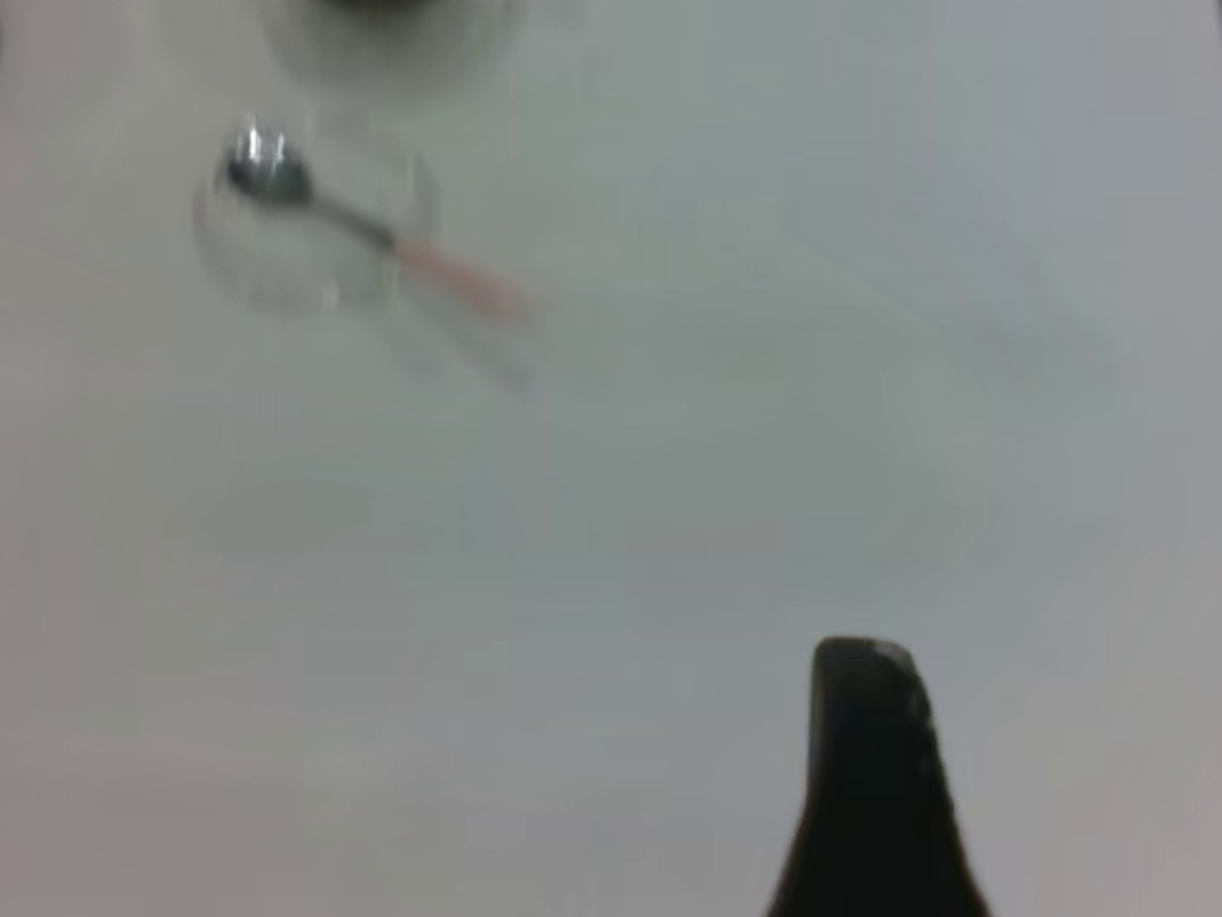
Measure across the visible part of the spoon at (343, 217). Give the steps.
Real size ≈ 12.6 cm
Edge pixels: (233, 145), (499, 320)
Size in the image = √((499 - 233)² + (320 - 145)²) = 318 px
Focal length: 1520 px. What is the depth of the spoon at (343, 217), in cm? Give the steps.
Distance = focal length × real size / size in the image = 1520 × 12.6 / 318 = 60.2 cm
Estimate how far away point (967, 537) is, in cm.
51.6
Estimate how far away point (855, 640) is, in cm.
48.4
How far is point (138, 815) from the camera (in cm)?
46.1
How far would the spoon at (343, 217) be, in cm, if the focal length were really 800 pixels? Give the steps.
Distance = focal length × real size / size in the image = 800 × 12.6 / 318 = 31.7 cm
